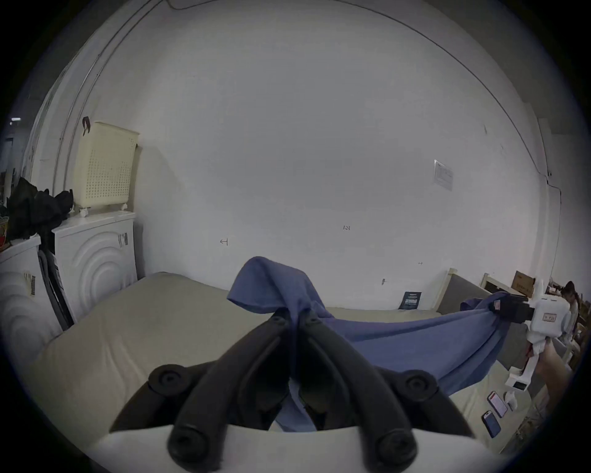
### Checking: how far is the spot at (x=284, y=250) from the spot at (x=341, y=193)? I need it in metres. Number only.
0.426

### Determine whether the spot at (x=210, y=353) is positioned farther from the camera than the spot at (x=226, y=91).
no

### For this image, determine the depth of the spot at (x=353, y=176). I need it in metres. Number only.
0.864

